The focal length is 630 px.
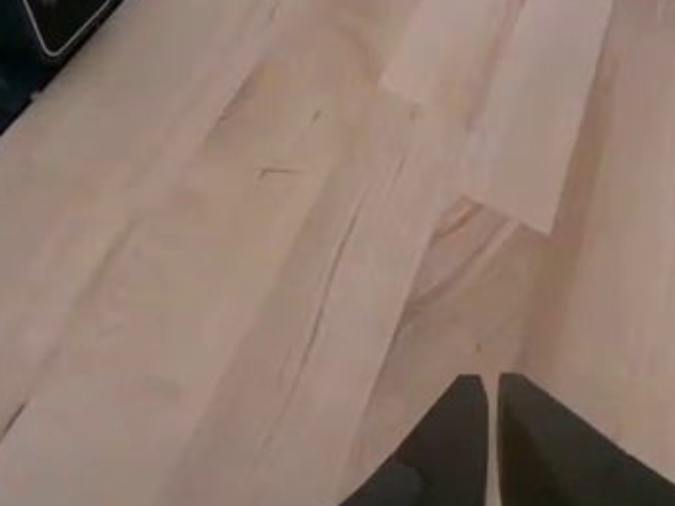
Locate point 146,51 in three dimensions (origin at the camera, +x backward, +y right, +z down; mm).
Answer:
(-261, -71, -77)

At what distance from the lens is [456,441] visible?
0.075 meters

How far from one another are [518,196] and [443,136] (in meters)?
0.041

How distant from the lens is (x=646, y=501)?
5.9 cm

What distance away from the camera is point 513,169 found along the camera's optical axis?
0.874 feet

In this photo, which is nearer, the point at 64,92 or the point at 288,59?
the point at 64,92

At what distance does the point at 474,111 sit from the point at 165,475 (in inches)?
7.48

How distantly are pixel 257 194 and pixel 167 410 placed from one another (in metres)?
0.083

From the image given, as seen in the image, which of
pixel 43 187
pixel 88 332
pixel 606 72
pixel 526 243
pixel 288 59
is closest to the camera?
pixel 88 332

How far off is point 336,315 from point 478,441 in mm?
148

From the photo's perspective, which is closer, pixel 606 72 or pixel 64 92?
pixel 64 92

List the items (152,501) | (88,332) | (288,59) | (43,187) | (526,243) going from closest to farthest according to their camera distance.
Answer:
(152,501), (88,332), (43,187), (526,243), (288,59)

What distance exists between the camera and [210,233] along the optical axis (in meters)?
0.229

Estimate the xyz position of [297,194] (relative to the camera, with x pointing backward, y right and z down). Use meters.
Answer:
(-0.243, -0.014, -0.021)

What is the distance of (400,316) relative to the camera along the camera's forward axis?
0.226 metres

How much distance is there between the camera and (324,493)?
0.194 m

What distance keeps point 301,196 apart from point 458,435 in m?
0.173

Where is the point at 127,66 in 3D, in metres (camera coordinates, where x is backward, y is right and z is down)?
(-0.256, -0.077, -0.069)

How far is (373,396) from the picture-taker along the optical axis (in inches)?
8.31

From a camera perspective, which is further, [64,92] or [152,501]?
[64,92]

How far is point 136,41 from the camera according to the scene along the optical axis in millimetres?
262

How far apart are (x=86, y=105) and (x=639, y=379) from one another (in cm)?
22.9

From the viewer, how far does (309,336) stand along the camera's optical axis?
8.57 inches
